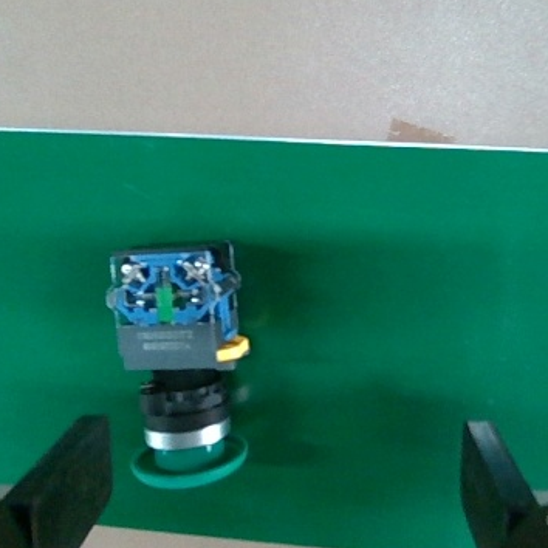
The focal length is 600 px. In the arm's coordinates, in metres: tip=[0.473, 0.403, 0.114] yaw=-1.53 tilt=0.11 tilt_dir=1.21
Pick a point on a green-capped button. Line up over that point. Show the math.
Green-capped button: pixel (175, 361)
Spot straight below the gripper: (313, 374)
Error right in the picture: about -0.040 m
Error up in the picture: about 0.014 m
Picture right, in the arm's axes = (cos(yaw), sin(yaw)) = (cos(-1.53), sin(-1.53)) = (0.041, -0.999)
Picture up, in the arm's axes = (-sin(yaw), cos(yaw)) = (0.999, 0.041)
Move = error right * picture right + error up * picture up = -0.040 * (0.041, -0.999) + 0.014 * (0.999, 0.041) = (0.012, 0.041) m
New position = tip + move = (0.473, 0.403) + (0.012, 0.041) = (0.485, 0.444) m
Distance to move = sqrt(0.012^2 + 0.041^2) = 0.043 m
Already lined up (within 0.02 m)? 0.043 >= 0.02, so no
